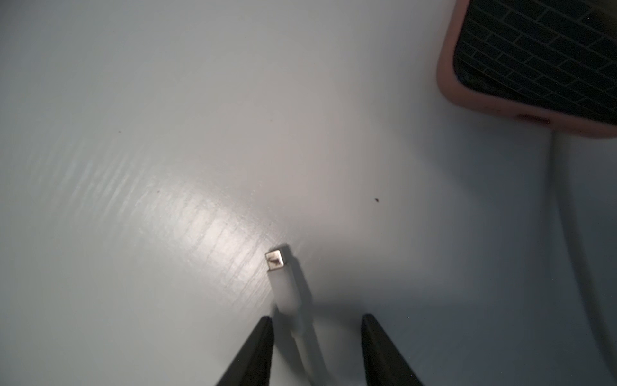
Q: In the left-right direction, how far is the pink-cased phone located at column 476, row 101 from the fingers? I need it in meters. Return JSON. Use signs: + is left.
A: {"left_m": -0.063}
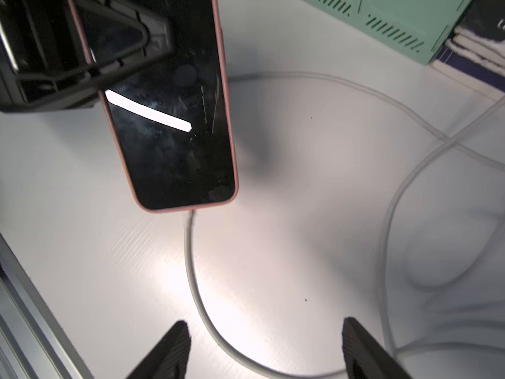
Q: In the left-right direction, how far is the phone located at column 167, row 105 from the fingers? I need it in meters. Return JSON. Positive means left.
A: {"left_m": 0.051}
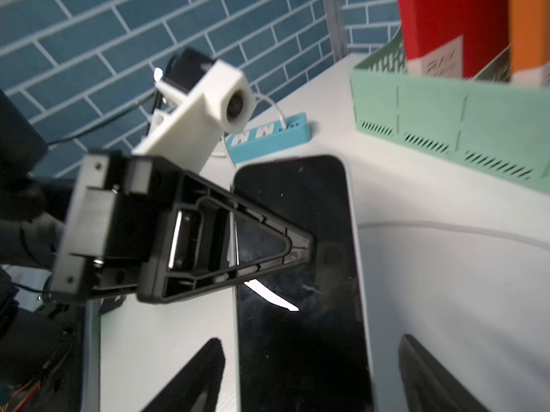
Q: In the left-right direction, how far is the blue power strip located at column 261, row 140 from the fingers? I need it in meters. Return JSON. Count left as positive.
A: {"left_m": 0.077}
